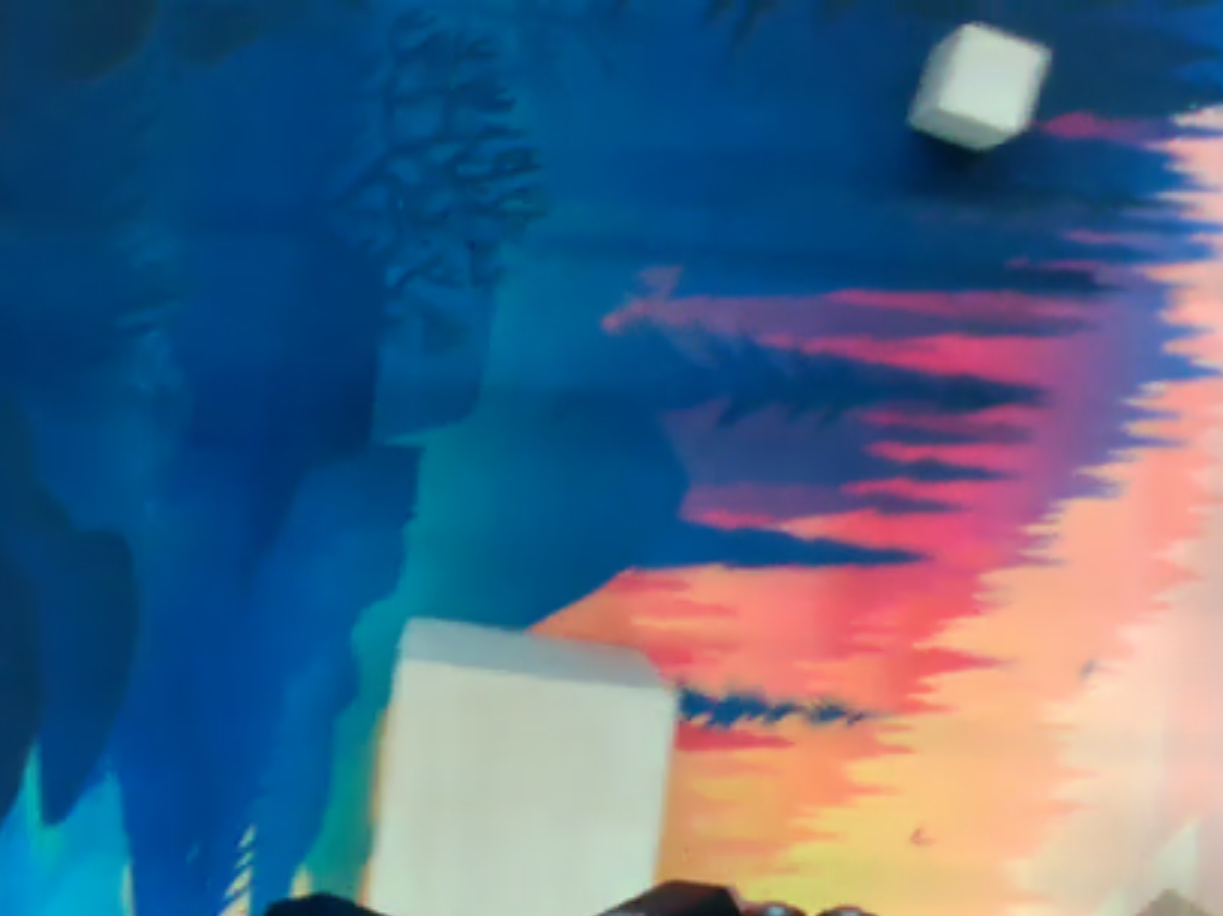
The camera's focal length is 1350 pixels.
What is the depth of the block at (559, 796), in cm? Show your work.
Physical span ≈ 6.4 cm
Endpoints: (376, 775), (666, 809)
Span in pixels = √((666 - 376)² + (809 - 775)²) = 292 px
Distance from the camera = focal length × physical span / span in pixels = 1350 × 6.4 / 292 = 29.6 cm
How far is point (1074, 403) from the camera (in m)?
0.350
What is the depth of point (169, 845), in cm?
35.5
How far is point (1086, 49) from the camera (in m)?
0.337
